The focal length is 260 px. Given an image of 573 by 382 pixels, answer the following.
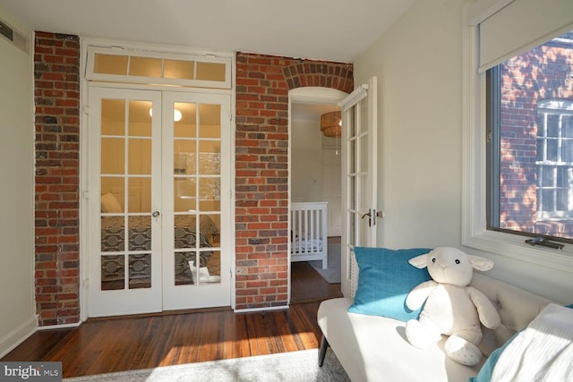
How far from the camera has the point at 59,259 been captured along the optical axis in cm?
234

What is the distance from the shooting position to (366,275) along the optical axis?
154cm

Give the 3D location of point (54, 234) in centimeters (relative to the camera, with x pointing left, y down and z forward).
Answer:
(208, 39, 233)

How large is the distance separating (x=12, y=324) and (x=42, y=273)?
1.36ft

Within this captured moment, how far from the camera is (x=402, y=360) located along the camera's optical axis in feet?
3.63

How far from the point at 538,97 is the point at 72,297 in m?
3.64

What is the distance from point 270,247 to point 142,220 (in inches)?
50.8

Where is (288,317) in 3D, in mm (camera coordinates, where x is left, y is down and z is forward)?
(-22, 1225, 2535)

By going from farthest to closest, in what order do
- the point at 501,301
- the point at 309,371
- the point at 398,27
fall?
the point at 398,27, the point at 309,371, the point at 501,301

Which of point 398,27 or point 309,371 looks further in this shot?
point 398,27

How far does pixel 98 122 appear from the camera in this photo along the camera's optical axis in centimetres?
248

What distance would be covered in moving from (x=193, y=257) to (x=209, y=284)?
32cm

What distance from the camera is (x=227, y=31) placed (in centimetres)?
229

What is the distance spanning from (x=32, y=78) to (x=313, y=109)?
4062 millimetres

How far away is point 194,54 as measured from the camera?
102 inches

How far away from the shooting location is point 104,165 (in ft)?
8.21

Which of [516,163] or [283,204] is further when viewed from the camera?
[283,204]

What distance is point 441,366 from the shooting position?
3.53ft

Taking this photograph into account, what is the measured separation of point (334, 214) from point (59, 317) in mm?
5240

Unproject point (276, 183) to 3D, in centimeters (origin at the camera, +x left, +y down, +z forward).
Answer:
(11, -8, 275)

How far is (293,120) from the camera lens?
5980mm

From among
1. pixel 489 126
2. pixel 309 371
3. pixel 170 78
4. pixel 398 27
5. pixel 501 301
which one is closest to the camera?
pixel 501 301

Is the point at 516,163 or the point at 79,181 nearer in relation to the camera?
the point at 516,163
